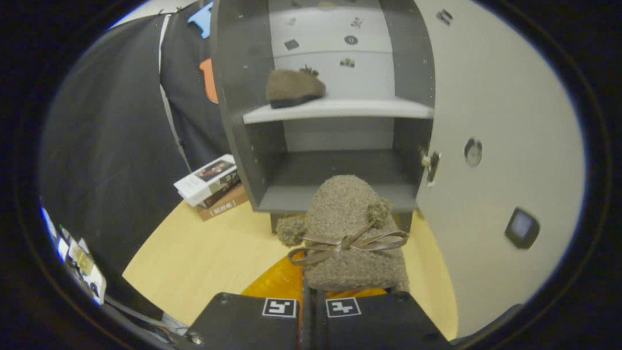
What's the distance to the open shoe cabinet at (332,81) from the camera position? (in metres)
0.475 m

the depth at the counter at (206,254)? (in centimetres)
40.8 cm

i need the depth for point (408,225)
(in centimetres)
40.0 cm

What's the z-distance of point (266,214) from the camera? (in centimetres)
54.7 cm

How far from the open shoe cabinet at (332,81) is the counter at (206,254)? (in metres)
0.653 m

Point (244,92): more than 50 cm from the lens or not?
No

